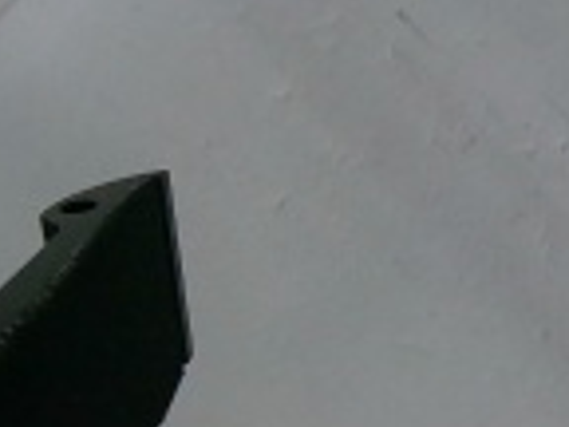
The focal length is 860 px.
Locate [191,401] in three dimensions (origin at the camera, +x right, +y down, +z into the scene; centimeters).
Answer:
(-2.7, 5.8, 27.3)

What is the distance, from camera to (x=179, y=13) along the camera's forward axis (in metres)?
0.271

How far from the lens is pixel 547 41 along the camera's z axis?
260mm

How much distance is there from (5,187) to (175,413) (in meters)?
0.085

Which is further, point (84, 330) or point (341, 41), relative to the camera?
point (341, 41)

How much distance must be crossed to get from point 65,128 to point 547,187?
0.487ft

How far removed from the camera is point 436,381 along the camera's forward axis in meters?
0.265

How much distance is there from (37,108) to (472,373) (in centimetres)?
15.5

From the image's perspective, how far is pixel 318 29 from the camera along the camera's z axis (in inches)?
10.51

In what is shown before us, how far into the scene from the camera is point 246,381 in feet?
0.890

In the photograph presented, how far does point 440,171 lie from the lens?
10.39 inches

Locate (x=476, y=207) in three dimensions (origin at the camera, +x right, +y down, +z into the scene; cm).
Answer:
(6.0, -0.2, 26.3)

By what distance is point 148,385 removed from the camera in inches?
3.74

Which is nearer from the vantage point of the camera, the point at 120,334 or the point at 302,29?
the point at 120,334

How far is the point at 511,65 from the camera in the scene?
261 millimetres

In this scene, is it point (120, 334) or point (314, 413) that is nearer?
point (120, 334)

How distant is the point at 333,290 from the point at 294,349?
0.022 meters

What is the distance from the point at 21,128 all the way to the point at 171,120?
0.146 ft

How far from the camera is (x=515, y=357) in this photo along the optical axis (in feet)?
0.861

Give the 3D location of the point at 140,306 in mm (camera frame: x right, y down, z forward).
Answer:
(-15, 10, 94)

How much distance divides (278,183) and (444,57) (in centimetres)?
6.5
